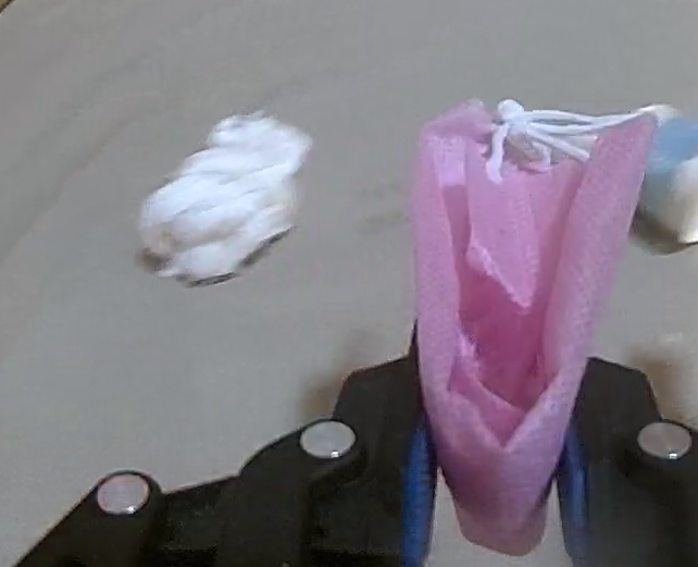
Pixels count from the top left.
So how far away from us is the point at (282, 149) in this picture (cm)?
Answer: 31.1 cm
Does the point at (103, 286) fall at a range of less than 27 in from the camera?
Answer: yes
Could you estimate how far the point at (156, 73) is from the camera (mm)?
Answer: 388 mm
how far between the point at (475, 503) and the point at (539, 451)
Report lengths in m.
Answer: 0.014 m
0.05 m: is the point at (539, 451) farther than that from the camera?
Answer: yes
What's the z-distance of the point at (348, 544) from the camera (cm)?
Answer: 7.2 cm
